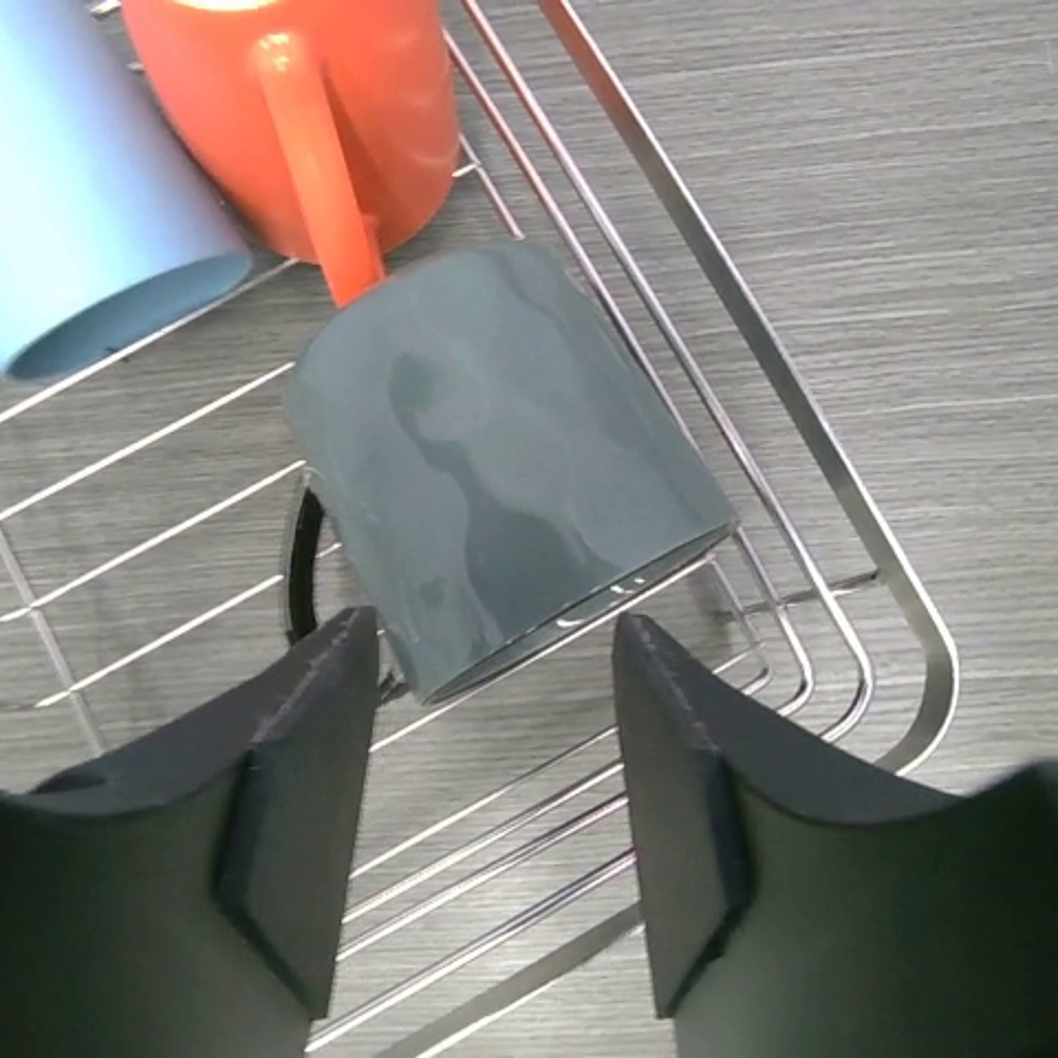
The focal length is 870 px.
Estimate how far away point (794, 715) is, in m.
0.28
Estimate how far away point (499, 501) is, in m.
0.18
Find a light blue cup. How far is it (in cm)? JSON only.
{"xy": [71, 225], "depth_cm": 20.9}
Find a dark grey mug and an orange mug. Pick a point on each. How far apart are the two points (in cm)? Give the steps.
Dark grey mug: at (508, 479), depth ~ 17.7 cm
Orange mug: at (311, 104), depth ~ 19.2 cm
Offset in the image plane ~ 9.5 cm
Depth offset = 19.2 - 17.7 = 1.5 cm
Total distance = sqrt(offset in the image plane**2 + depth offset**2) = sqrt(9.5**2 + 1.5**2) = 9.6 cm
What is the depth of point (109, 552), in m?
0.30
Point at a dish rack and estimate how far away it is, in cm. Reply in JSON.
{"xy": [492, 876], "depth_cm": 27.8}
